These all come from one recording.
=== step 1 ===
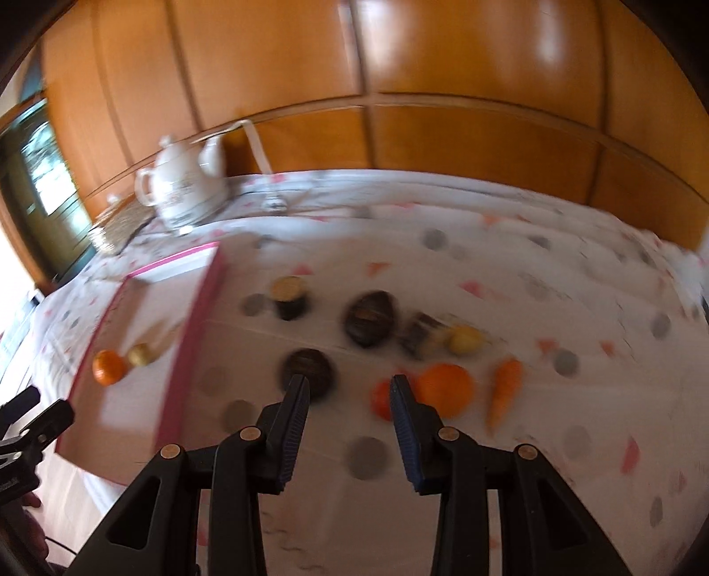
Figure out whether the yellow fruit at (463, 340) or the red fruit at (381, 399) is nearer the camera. The red fruit.
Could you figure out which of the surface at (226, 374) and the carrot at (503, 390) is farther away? The surface at (226, 374).
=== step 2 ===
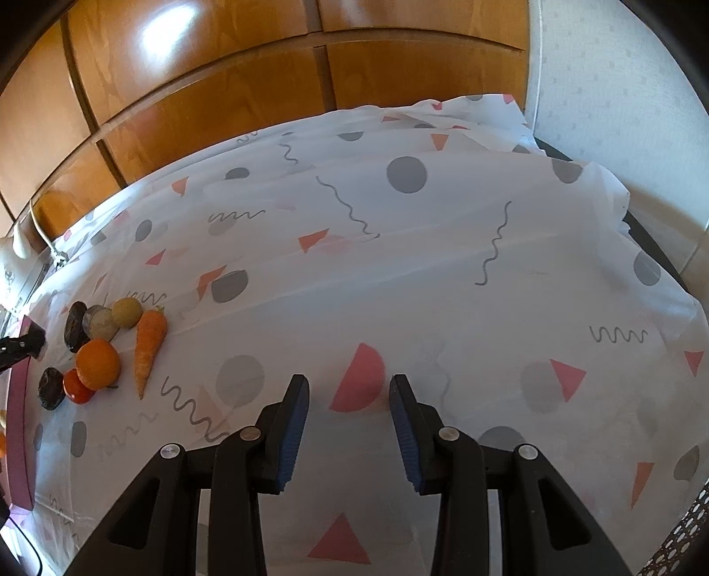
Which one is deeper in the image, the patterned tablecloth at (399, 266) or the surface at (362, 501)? The patterned tablecloth at (399, 266).
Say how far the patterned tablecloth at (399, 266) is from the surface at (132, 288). About 243 millimeters.
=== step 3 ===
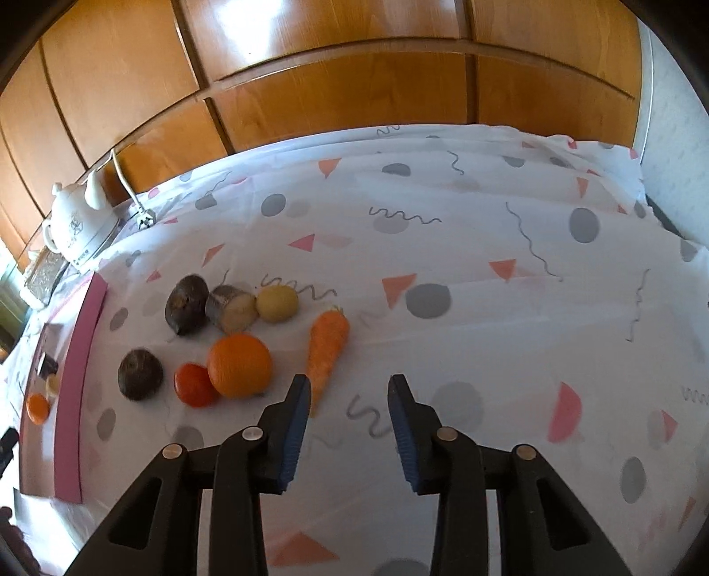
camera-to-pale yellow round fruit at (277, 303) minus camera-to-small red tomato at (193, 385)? About 36 millimeters.
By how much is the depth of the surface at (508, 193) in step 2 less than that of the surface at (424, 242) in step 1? 138 millimeters.
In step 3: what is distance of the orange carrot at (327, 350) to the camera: About 151 millimeters.
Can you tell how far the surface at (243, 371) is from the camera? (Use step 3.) About 136 millimeters.
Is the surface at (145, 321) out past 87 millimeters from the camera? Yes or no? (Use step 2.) Yes.
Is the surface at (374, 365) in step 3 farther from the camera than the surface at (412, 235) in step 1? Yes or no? No.
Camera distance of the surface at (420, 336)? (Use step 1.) About 196 millimeters.
